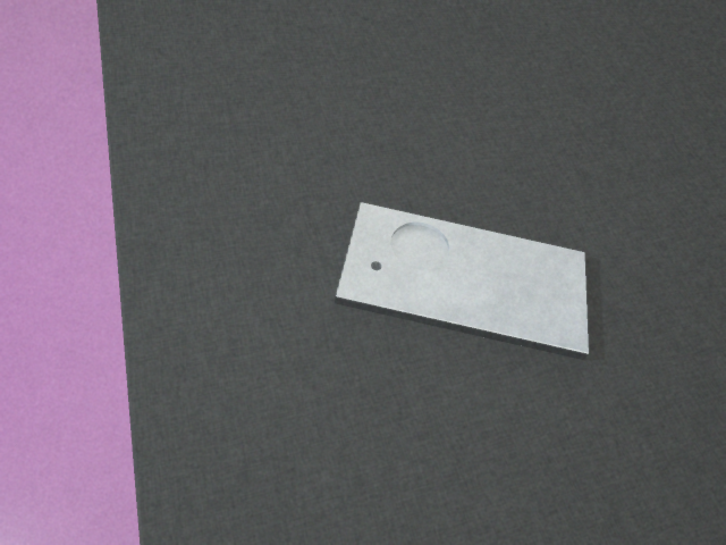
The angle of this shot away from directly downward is 35°.
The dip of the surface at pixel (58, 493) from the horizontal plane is 0°.
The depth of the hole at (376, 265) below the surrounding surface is 0.6 centimetres.
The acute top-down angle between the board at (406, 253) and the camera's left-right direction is 11°.
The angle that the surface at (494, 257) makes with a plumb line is 90°.
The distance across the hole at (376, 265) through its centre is 0.7 centimetres.
